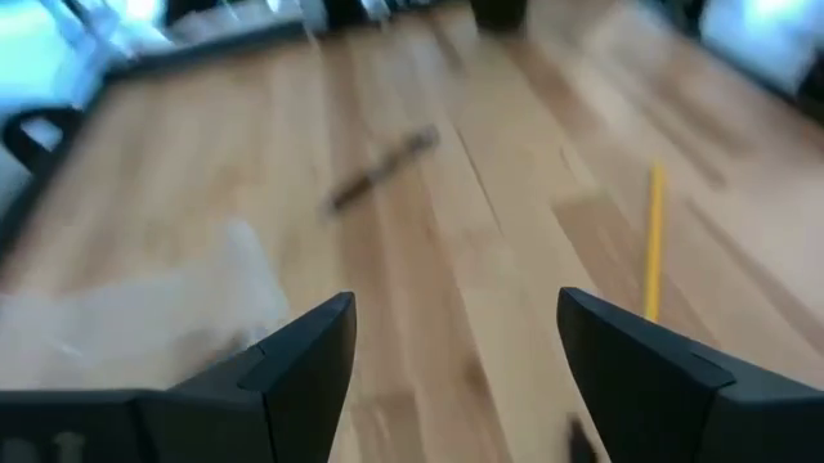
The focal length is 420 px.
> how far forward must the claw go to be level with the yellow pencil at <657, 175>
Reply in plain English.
Ignoring sideways offset, the yellow pencil at <657, 175> is ahead of the fingertips along the gripper's pointing direction by 23.0 cm.
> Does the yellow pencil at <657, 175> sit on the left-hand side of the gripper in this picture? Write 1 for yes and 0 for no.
0
